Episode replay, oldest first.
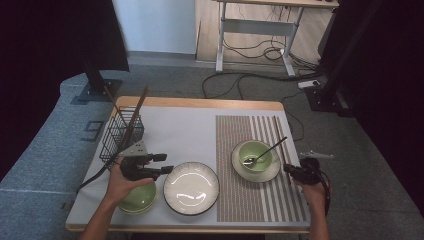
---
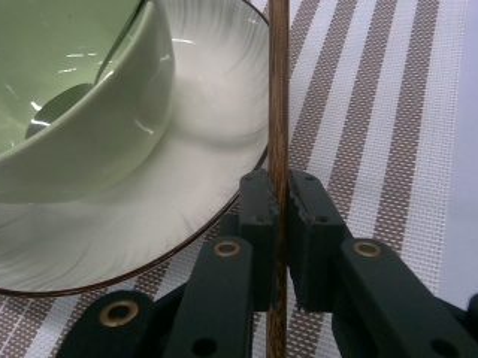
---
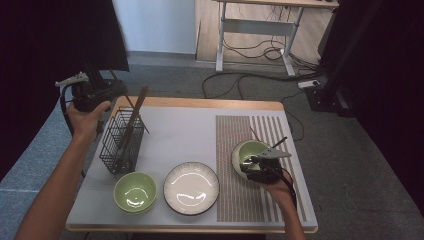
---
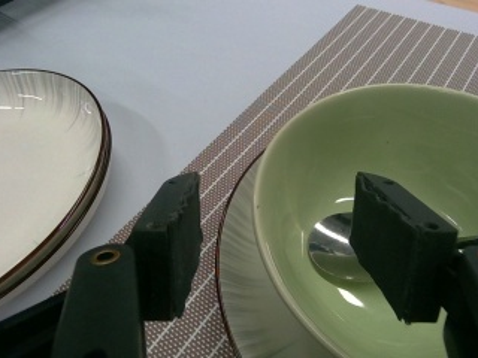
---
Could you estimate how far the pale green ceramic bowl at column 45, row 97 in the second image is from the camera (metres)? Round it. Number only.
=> 0.18
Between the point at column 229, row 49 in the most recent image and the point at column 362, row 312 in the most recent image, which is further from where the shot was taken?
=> point at column 229, row 49 in the most recent image
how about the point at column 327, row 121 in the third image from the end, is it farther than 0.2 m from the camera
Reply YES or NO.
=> NO.
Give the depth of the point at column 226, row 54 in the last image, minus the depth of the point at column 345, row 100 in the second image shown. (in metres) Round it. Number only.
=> 0.13
